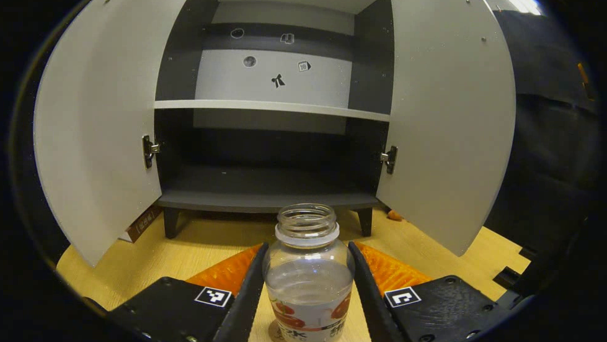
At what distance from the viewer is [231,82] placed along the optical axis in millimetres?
488

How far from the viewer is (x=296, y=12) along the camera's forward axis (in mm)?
436

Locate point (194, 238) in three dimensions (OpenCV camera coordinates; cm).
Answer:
(-24.9, 17.8, 38.2)

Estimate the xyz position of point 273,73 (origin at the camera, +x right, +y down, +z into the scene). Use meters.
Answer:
(-0.089, -0.317, 0.505)

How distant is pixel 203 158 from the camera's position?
1.799 ft

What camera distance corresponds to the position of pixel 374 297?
0.08 meters

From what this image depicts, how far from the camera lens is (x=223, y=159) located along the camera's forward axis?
0.56 meters

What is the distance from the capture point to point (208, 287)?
0.08 meters

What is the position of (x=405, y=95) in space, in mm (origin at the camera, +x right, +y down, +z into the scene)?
(187, -153, 303)

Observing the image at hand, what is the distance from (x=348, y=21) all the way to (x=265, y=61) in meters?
0.34

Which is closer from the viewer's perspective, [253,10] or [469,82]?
[469,82]

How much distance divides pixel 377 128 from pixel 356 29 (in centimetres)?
42.9

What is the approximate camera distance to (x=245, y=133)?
55.3cm

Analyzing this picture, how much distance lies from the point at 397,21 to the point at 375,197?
455 millimetres

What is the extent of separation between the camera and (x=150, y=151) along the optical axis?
255 mm

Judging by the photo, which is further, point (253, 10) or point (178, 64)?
point (253, 10)

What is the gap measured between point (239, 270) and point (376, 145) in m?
0.38

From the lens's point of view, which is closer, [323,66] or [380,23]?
[380,23]

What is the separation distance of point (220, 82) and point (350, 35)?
0.46 meters

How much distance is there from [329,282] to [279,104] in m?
0.28

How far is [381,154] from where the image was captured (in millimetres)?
375

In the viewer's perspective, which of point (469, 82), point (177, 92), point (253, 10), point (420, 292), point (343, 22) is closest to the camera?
point (420, 292)

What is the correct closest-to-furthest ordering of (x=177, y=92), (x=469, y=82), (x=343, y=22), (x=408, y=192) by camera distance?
1. (x=469, y=82)
2. (x=408, y=192)
3. (x=177, y=92)
4. (x=343, y=22)
